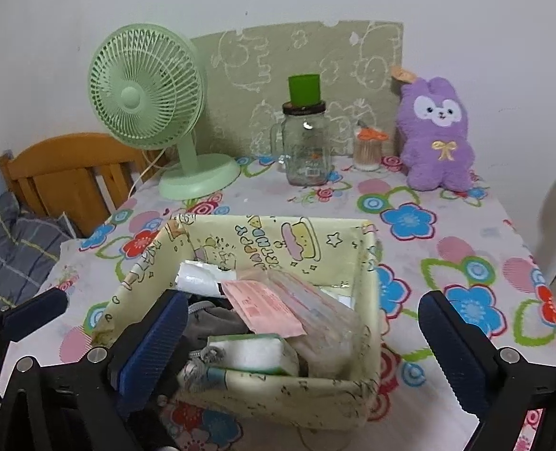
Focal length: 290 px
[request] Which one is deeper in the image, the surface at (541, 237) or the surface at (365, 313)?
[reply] surface at (541, 237)
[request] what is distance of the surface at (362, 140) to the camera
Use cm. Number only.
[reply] 46.4
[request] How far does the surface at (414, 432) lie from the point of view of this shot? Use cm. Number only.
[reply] 17.0
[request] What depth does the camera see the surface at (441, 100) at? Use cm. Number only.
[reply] 42.4
